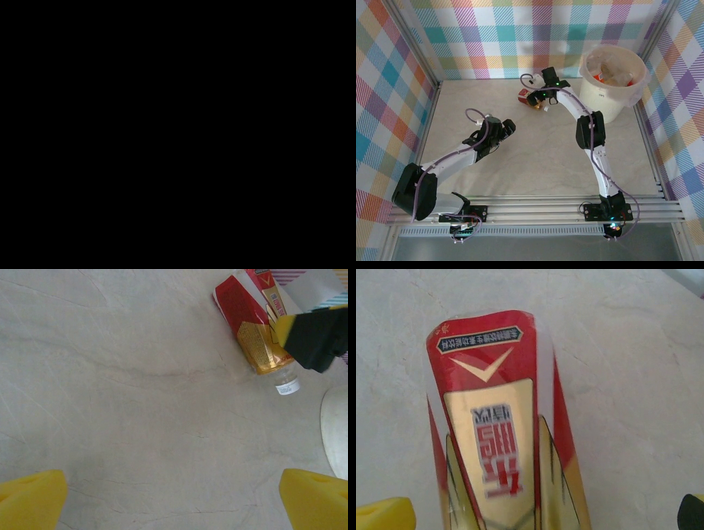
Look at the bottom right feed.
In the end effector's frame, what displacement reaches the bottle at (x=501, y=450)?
Left 1.8 cm / up 1.0 cm / forward 2.1 cm

